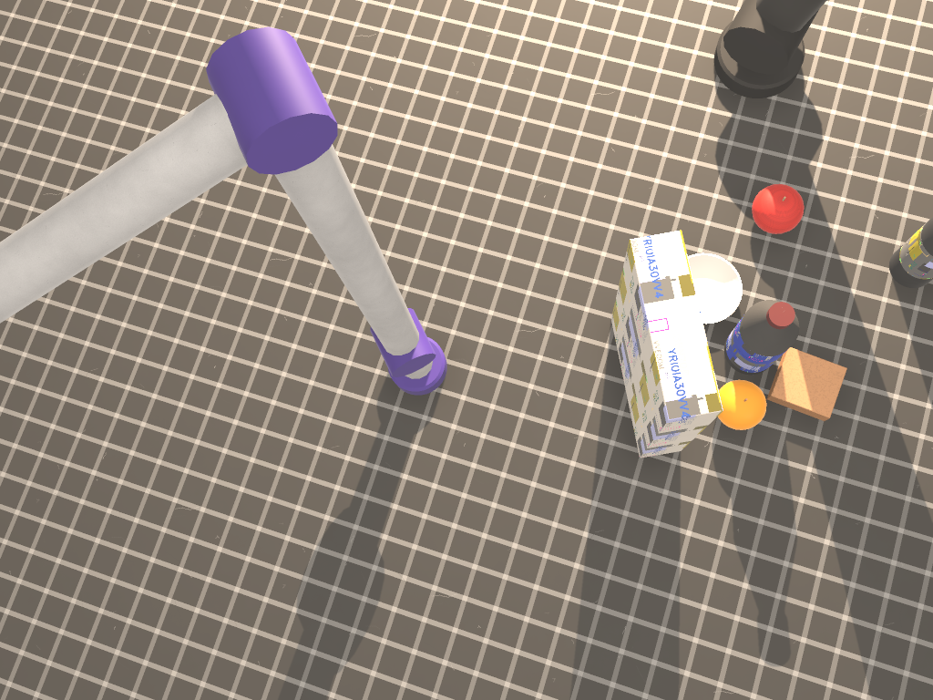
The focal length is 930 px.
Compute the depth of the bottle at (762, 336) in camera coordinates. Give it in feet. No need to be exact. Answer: roughly 4 ft
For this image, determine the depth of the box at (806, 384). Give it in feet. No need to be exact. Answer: roughly 4 ft
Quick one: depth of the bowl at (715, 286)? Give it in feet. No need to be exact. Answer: roughly 4 ft
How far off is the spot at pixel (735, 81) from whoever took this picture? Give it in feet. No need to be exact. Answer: roughly 4 ft
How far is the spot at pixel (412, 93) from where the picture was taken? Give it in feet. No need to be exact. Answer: roughly 5 ft
